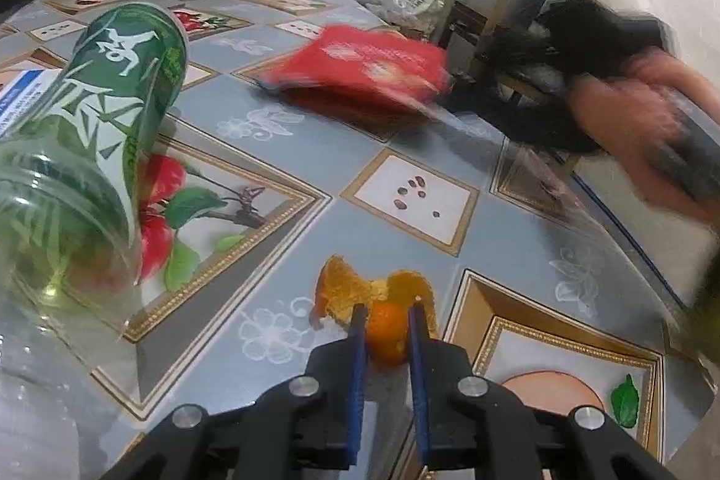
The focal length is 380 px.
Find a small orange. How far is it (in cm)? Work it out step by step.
Position in the image: (388, 318)
Edges: (386, 300), (386, 365)
Size in pixels = 365 - 300 = 65 px
Real size: about 2.1 cm
Distance from the camera = focal length * real size / size in pixels = 380 * 2.1 / 65 = 12.3 cm
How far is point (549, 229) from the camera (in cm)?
23.0
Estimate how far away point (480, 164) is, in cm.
26.5
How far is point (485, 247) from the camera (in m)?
0.201
